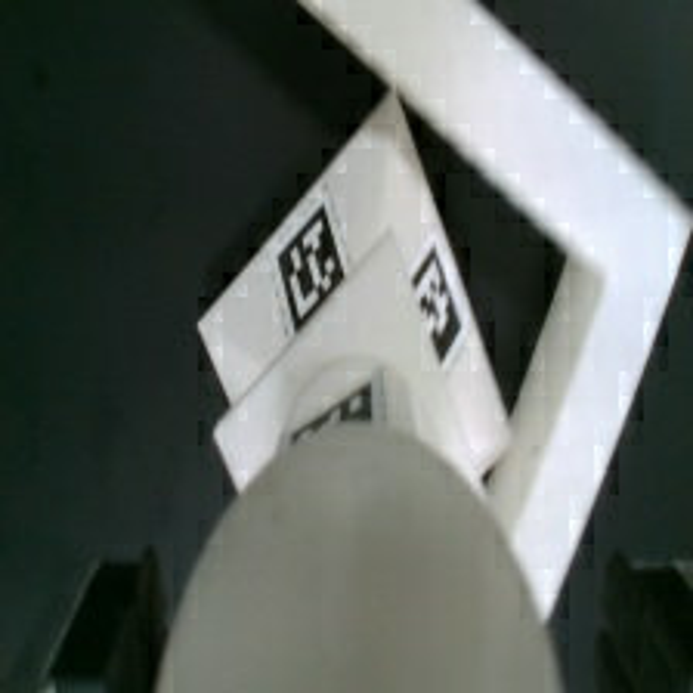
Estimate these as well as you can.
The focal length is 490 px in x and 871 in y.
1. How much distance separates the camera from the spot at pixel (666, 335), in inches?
Somewhere near 7.3 inches.
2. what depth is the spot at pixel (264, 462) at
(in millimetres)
Maybe 126 millimetres.
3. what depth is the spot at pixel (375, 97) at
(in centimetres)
The spot at pixel (375, 97) sits about 17.4 centimetres away.
